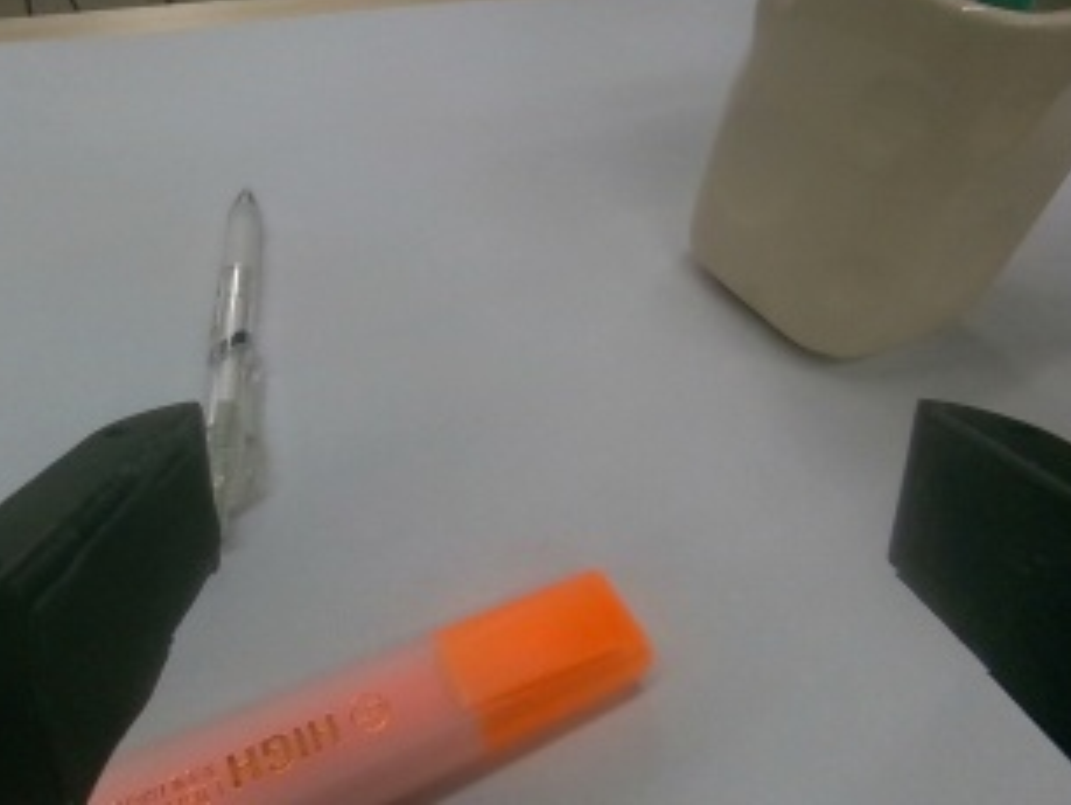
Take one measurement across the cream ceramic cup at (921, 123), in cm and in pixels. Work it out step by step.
Actual size ~ 10.0 cm
Edges: (758, 12), (1041, 205)
Size in pixels = sqrt((1041 - 758)**2 + (205 - 12)**2) = 343 px
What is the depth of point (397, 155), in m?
0.31
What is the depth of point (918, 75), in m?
0.18
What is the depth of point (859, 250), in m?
0.21
